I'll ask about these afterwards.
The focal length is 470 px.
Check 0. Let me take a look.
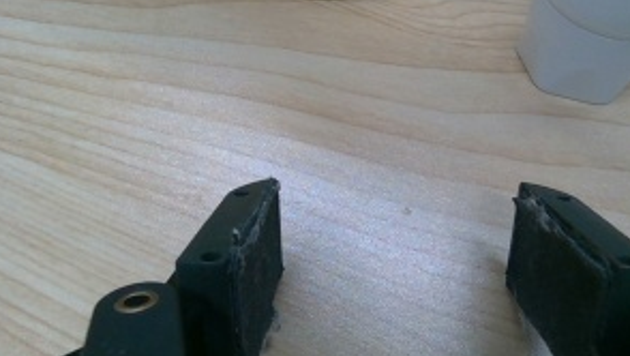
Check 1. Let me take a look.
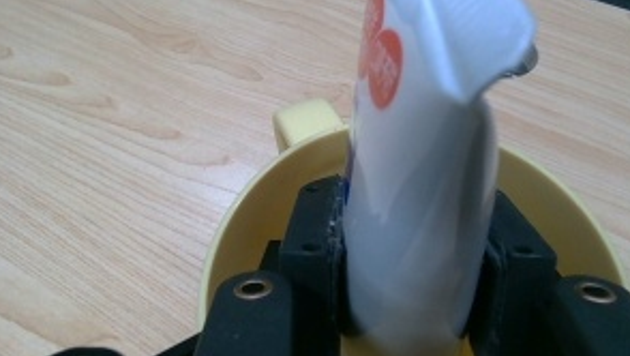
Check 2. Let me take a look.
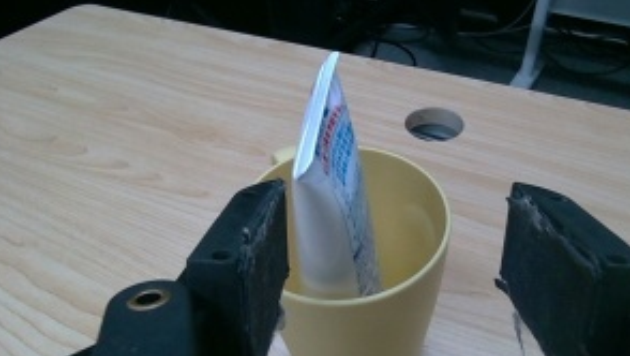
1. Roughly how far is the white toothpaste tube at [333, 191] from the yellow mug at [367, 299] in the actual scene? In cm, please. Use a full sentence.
From the white toothpaste tube at [333, 191] to the yellow mug at [367, 299] it is 4.2cm.
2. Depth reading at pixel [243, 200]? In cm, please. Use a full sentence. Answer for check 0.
The z-distance from the camera to pixel [243, 200] is 8.6cm.
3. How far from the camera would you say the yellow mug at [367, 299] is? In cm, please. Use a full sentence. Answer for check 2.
The yellow mug at [367, 299] sits 15.3cm from the camera.
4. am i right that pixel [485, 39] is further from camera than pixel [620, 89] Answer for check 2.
yes
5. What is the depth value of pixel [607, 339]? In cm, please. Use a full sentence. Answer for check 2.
The camera depth at pixel [607, 339] is 6.8cm.
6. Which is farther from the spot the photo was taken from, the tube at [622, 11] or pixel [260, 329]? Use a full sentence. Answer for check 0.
Of the tube at [622, 11] and pixel [260, 329], the one farther from the camera is the tube at [622, 11].
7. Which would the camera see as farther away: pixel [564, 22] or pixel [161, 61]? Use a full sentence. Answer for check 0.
When pixel [564, 22] and pixel [161, 61] are compared by camera distance, the farther is pixel [161, 61].
